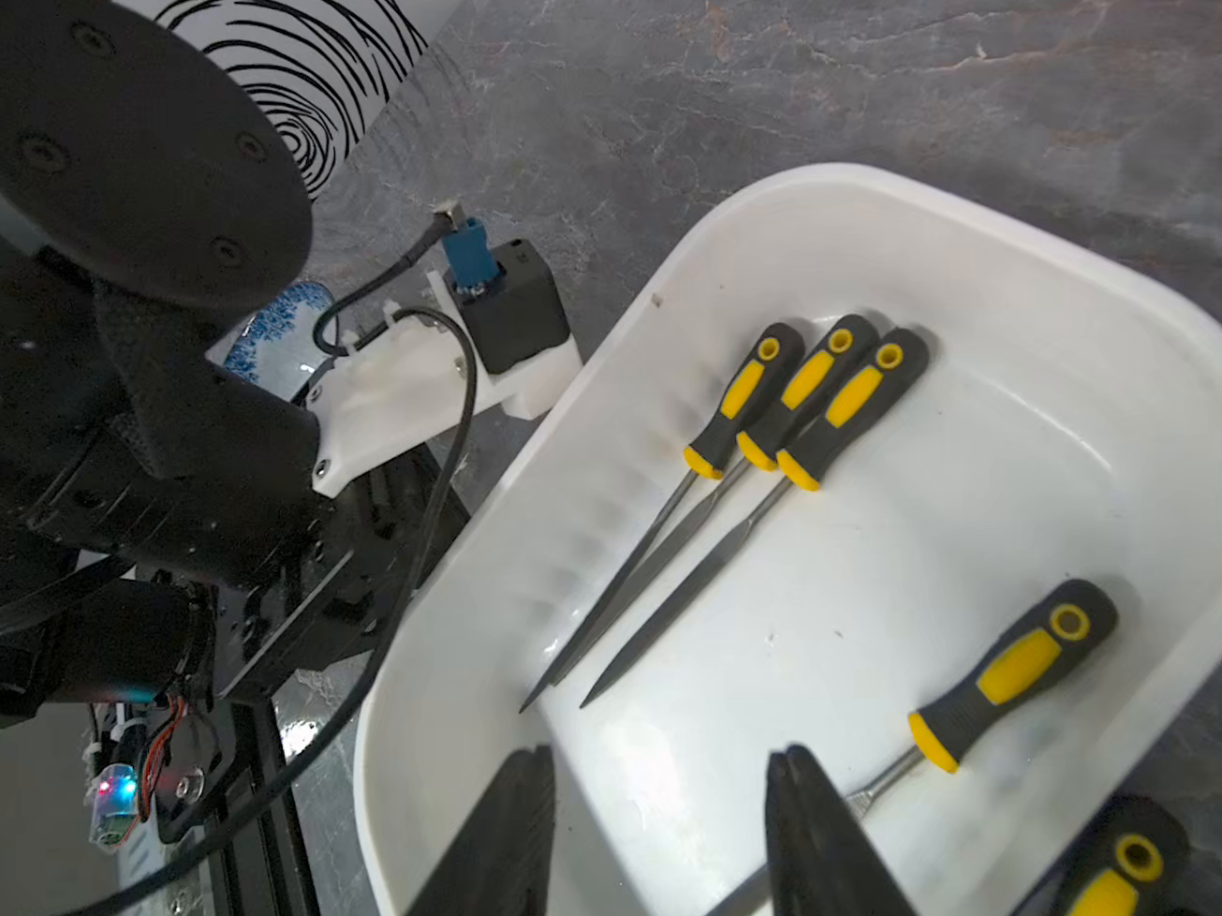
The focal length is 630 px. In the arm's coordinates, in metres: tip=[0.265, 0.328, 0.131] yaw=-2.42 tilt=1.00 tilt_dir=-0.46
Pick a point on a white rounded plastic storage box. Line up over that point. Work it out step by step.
White rounded plastic storage box: at (1083, 447)
Spot straight below the gripper: (860, 756)
Gap right in the image: about 0.074 m
Gap up in the image: about 0.077 m
Image right, in the arm's axes = (cos(yaw), sin(yaw)) = (cos(-2.42), sin(-2.42)) = (-0.751, -0.661)
Image up, in the arm's axes = (-sin(yaw), cos(yaw)) = (0.661, -0.751)
Move = gap right * image right + gap up * image up = 0.074 * (-0.751, -0.661) + 0.077 * (0.661, -0.751) = (-0.005, -0.107) m
New position = tip + move = (0.265, 0.328) + (-0.005, -0.107) = (0.260, 0.221) m
Distance to move = sqrt((-0.005)^2 + (-0.107)^2) = 0.107 m
Lined up before the move (within 0.02 m)? 0.107 >= 0.02, so no
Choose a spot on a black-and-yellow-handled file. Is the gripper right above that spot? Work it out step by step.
Black-and-yellow-handled file: at (1065, 626)
Spot straight below the gripper: (860, 756)
Gap right in the image: about 0.060 m
Gap up in the image: about 0.030 m
Image right, in the arm's axes = (cos(yaw), sin(yaw)) = (cos(-2.42), sin(-2.42)) = (-0.751, -0.661)
Image up, in the arm's axes = (-sin(yaw), cos(yaw)) = (0.661, -0.751)
Move = gap right * image right + gap up * image up = 0.060 * (-0.751, -0.661) + 0.030 * (0.661, -0.751) = (-0.025, -0.062) m
New position = tip + move = (0.265, 0.328) + (-0.025, -0.062) = (0.240, 0.266) m
Distance to move = sqrt((-0.025)^2 + (-0.062)^2) = 0.067 m
Lined up (within 0.02 m)? 0.067 >= 0.02, so no
